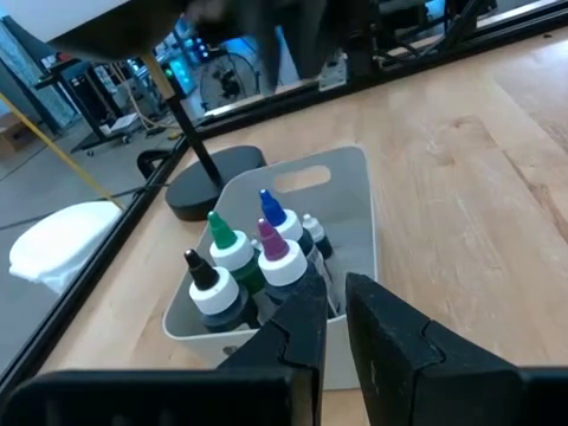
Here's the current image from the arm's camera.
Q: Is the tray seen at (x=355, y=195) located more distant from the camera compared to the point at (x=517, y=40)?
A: no
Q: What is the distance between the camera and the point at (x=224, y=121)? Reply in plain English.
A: It's about 77.5 cm away.
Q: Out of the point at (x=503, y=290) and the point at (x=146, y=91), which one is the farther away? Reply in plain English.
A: The point at (x=146, y=91) is deeper.
